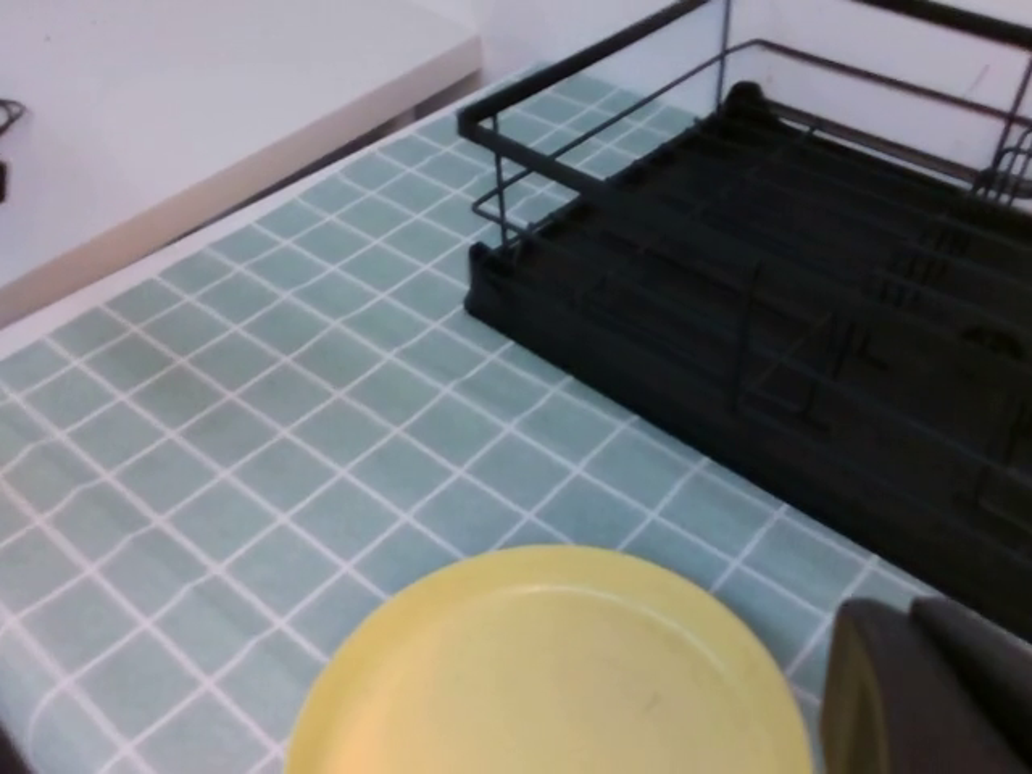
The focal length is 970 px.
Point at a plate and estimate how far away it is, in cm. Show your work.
Position in the image: (549, 678)
Edges: (332, 660), (773, 660)
Span in pixels = 773 − 332 = 441 px
Real span ≈ 18.2 cm
Distance = focal length × real span ÷ span in pixels = 970 × 18.2 ÷ 441 = 40.0 cm
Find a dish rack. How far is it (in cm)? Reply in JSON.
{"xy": [645, 307], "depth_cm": 57.6}
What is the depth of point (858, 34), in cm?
66.4
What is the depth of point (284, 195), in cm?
71.4
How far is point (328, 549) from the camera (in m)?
0.48
